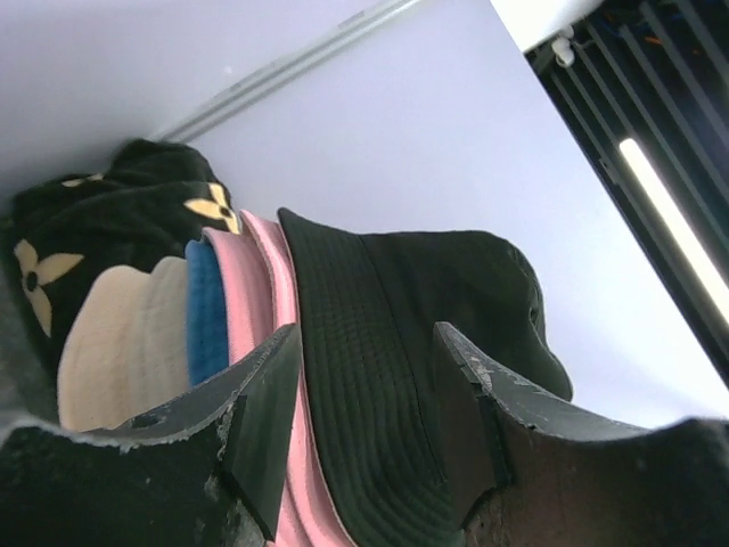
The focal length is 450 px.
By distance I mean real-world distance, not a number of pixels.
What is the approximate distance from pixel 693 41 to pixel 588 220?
1479 mm

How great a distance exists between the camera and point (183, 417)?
76 millimetres

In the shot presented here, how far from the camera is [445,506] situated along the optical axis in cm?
23.2

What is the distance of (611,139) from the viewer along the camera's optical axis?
239.8 centimetres

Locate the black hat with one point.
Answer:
[478,296]

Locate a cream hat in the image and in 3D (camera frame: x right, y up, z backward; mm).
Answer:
(120, 341), at (-133, -36, -233)

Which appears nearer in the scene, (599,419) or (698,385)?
(599,419)

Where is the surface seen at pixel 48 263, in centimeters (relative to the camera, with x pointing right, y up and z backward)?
(-45.2, 1.2, -61.4)

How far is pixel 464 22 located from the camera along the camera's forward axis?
829 mm

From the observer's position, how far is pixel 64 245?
1.985 ft

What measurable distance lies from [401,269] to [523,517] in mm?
199

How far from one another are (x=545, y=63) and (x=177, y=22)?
2.362m

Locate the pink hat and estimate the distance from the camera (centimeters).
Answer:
(253, 296), 21.0 centimeters

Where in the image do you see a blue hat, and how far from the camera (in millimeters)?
(204,307), 216 millimeters

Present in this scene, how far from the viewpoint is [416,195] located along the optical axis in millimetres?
813

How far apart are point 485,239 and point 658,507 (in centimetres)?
25.0

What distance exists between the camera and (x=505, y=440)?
7.0cm

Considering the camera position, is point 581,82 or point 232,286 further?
point 581,82

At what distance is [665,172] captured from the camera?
2.213m

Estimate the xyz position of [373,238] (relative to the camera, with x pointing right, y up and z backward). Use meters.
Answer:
(0.001, 0.022, -0.286)

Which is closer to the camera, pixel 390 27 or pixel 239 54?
pixel 239 54
